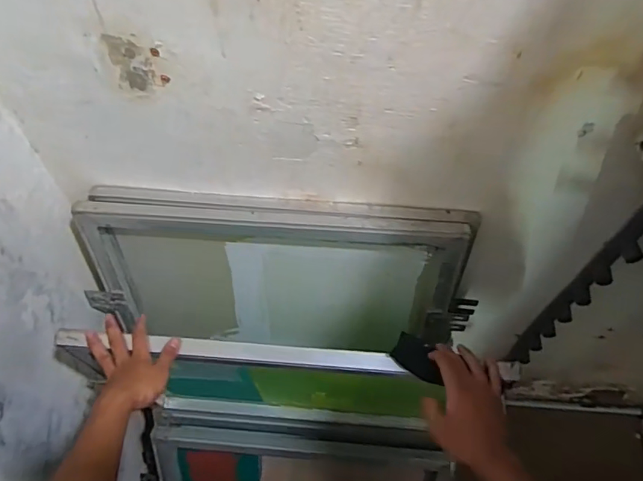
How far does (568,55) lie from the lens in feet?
1.853

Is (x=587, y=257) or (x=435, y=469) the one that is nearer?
(x=587, y=257)

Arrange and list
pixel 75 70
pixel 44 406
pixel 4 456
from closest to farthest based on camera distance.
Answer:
pixel 75 70
pixel 4 456
pixel 44 406

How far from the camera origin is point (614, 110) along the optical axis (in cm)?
63.4

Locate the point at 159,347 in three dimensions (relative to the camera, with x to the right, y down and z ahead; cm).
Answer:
(-23.7, 15.6, 70.5)

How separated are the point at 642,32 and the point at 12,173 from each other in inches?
34.65

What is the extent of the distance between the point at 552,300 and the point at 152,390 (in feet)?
2.663

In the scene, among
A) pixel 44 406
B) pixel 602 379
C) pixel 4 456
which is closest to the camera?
pixel 4 456

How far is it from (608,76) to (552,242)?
0.373 m

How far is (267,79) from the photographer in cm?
63.9

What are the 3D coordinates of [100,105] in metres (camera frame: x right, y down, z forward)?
(-0.319, -0.195, 0.698)

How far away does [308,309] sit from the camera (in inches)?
40.44

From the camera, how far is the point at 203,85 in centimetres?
65.8

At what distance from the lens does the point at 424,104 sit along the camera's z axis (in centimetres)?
64.9

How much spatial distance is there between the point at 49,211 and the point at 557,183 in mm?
850

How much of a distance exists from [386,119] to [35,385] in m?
0.738

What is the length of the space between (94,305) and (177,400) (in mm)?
305

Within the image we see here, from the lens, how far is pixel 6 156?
742mm

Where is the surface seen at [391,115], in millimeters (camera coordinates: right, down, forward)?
(96, -173, 665)

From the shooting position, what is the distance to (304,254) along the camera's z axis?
0.943 metres

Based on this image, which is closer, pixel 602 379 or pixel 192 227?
pixel 192 227

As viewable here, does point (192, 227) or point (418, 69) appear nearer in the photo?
point (418, 69)

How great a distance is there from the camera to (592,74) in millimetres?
587
